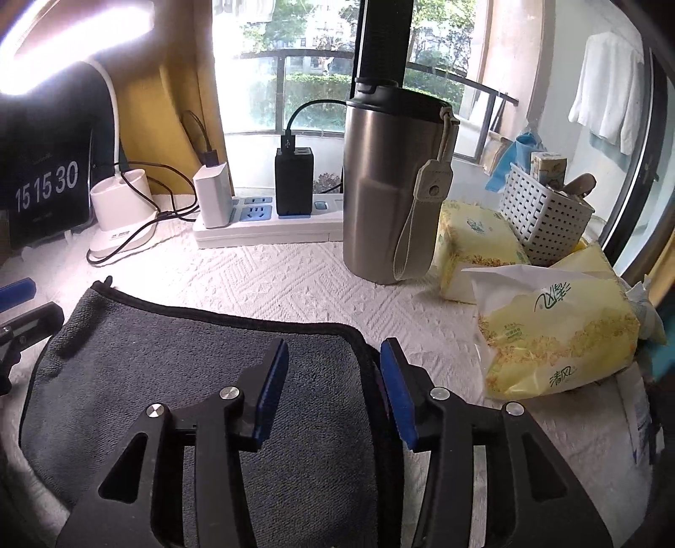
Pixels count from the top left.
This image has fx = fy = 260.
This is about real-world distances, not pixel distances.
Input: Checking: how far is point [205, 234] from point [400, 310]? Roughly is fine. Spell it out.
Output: Twenty-one centimetres.
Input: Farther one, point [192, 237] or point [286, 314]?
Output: Point [192, 237].
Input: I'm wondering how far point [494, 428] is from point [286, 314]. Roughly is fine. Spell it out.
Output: Seventeen centimetres.
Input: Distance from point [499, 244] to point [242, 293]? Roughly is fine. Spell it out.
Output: Twenty-four centimetres.
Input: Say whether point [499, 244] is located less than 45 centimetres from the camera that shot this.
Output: Yes.
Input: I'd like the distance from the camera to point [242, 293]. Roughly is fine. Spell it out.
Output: Twenty-two centimetres.
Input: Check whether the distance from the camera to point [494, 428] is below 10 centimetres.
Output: Yes.
